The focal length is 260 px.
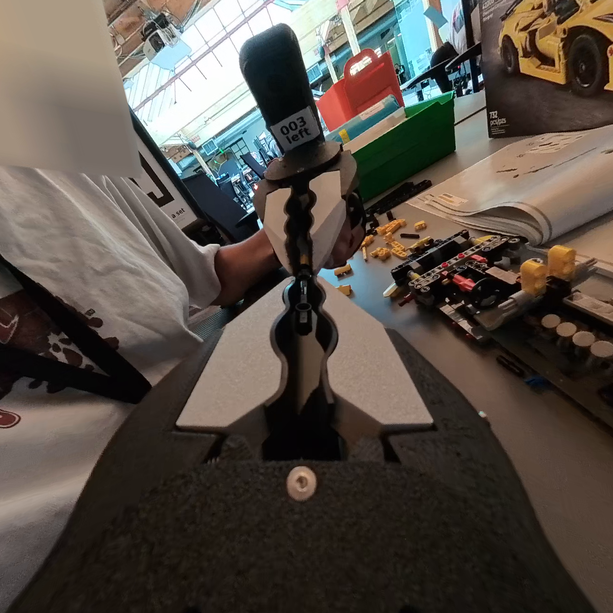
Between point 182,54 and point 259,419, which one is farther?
point 182,54

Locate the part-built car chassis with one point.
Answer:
(481, 275)

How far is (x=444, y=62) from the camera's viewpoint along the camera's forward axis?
1.223m

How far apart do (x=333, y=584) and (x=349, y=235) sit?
226mm

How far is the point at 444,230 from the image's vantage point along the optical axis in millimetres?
329

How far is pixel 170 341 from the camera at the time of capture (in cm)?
28.8

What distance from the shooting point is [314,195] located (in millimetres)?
196

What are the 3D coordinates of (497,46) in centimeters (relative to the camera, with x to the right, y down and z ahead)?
(29.2, -39.8, 39.4)

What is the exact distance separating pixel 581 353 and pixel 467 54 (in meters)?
1.217

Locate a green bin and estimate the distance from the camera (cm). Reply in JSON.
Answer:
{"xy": [408, 146], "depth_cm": 51.0}

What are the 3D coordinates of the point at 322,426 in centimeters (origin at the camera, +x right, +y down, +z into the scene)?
(1.3, 9.3, 19.9)

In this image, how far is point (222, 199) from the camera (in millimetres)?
1572

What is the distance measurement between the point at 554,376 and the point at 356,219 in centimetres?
16.9

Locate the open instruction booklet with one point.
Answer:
(514, 192)

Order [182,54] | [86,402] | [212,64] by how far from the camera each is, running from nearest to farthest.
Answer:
[86,402] < [182,54] < [212,64]

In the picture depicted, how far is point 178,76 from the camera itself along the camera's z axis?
15.374 ft

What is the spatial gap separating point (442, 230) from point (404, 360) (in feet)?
1.018

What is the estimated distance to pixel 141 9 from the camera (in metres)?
3.478

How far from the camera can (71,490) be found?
0.553 feet

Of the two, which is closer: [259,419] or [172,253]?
[259,419]
